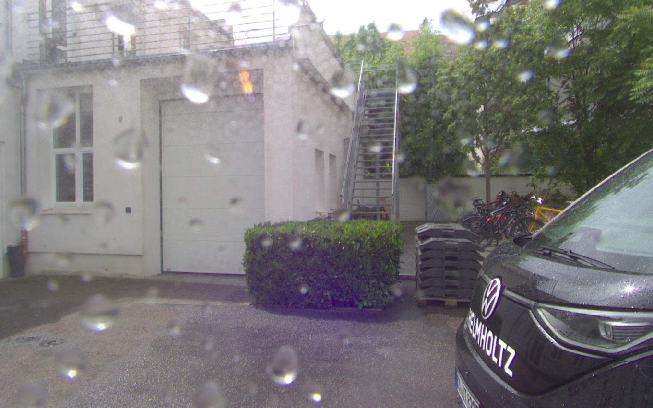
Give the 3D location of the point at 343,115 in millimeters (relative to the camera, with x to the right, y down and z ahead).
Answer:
(492, -2487, 13694)

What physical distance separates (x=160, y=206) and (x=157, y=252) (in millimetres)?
881

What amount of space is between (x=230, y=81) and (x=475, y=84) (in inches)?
282

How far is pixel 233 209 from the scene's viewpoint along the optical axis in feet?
29.6

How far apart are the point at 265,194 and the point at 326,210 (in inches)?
95.9

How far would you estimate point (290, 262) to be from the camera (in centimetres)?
598

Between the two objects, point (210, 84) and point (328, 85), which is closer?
point (210, 84)

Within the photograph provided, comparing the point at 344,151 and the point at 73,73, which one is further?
the point at 344,151

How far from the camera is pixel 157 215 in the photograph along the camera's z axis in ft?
30.1

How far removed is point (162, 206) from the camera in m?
9.24

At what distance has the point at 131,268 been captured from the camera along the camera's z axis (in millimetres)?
8742

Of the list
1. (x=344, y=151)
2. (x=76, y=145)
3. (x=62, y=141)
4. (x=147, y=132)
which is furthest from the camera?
(x=344, y=151)

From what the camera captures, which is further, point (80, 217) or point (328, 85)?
point (328, 85)

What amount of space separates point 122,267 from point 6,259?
7.84 ft

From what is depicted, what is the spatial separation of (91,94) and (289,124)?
15.4 feet

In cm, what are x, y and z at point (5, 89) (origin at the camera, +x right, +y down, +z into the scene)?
(-631, -217, 871)

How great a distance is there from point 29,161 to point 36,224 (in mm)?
1247

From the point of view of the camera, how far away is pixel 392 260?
20.4ft

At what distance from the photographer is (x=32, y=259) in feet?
30.0

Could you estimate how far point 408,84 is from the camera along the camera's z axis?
62.2 ft

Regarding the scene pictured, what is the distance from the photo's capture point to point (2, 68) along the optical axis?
28.3ft

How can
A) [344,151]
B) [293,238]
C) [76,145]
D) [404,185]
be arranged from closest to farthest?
[293,238] < [76,145] < [344,151] < [404,185]

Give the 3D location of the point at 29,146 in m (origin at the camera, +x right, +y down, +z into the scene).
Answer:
(-6.04, -1.12, 9.04)
